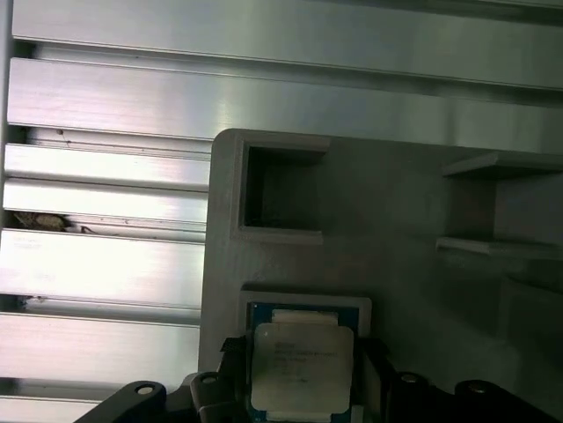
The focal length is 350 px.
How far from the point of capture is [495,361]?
16.5 centimetres

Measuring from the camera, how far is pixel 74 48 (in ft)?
0.528

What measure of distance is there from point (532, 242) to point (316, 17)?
13.7 centimetres

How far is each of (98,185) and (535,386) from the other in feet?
0.756

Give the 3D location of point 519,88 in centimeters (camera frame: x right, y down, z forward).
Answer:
(11.6, -6.2, 16.8)

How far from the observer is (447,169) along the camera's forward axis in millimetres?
157

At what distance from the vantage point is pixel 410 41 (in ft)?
0.541

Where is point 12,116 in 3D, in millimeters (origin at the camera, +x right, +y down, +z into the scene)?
(-125, -46, 160)

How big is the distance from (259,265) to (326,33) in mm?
114

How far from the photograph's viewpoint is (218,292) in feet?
0.521

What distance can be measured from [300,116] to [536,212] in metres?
0.107

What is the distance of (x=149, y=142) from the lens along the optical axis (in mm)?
163

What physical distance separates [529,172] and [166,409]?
5.94 inches

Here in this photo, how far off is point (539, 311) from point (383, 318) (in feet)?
0.208

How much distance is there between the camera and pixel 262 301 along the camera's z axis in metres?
0.148

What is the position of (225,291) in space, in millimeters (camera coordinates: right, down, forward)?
(-25, 34, 159)

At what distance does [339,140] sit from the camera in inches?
6.29

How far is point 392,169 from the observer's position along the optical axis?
160 mm
